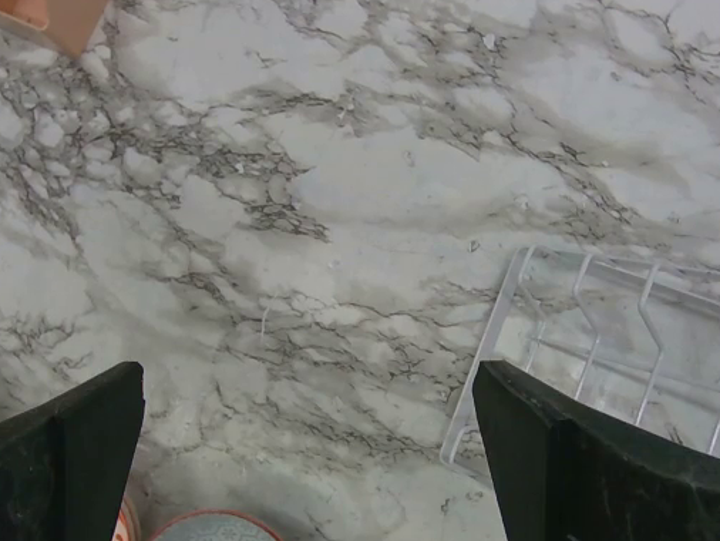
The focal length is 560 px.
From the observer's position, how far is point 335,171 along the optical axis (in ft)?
1.375

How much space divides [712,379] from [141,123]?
45.1cm

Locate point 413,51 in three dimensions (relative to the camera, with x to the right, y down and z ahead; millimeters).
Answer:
(39, -162, 426)

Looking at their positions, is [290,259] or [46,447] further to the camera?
[290,259]

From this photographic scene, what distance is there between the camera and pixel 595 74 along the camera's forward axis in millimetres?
404

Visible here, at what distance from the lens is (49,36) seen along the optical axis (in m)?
0.435

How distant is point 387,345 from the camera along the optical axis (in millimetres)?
393

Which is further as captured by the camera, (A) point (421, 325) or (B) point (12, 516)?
(A) point (421, 325)

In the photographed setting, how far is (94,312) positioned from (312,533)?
0.776ft

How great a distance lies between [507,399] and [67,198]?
1.416ft

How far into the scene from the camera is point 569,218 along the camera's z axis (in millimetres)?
390

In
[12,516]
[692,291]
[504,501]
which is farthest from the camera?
[692,291]

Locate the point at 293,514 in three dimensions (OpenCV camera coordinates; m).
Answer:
(-0.047, 0.172, 0.383)

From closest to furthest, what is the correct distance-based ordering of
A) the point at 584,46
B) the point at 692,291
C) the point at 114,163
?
1. the point at 692,291
2. the point at 584,46
3. the point at 114,163

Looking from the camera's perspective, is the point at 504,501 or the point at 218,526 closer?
the point at 504,501

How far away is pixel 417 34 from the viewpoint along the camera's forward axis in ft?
1.403

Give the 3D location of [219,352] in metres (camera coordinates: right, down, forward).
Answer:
(-0.104, 0.061, 0.410)

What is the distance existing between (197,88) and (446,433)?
1.063 ft

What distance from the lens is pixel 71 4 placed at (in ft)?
1.437

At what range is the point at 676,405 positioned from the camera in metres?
0.361

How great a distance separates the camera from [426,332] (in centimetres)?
39.1

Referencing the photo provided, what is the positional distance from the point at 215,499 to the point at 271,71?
1.065ft

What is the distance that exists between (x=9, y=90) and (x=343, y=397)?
0.388 metres
